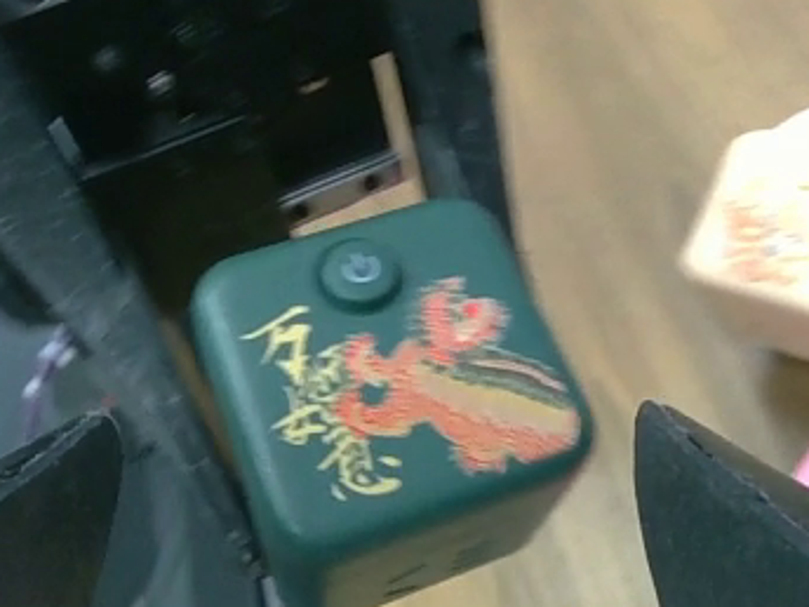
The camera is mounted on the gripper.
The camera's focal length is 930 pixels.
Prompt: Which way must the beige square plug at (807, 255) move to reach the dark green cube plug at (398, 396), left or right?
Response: left

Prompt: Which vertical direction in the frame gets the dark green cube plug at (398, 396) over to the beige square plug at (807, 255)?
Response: up

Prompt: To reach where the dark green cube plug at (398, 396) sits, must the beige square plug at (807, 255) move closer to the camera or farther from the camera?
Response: closer

